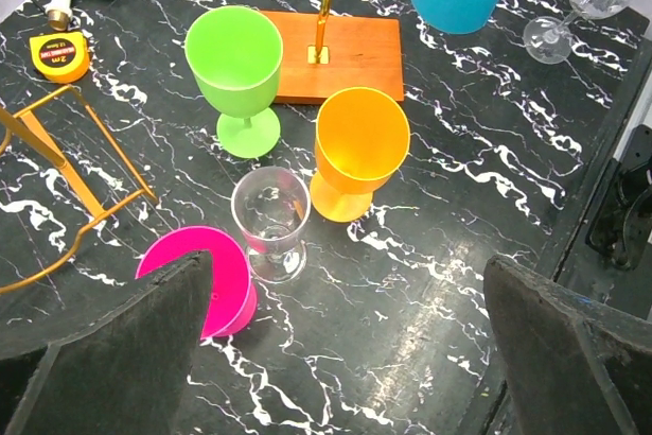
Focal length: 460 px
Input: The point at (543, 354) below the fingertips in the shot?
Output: Yes.
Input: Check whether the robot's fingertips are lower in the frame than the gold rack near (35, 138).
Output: Yes.
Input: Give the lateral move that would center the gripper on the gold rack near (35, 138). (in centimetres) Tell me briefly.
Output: Roughly 28.7 centimeters left for the gold rack near (35, 138).
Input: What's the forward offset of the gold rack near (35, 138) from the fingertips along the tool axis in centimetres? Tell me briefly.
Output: Roughly 22.9 centimeters ahead of the tips.
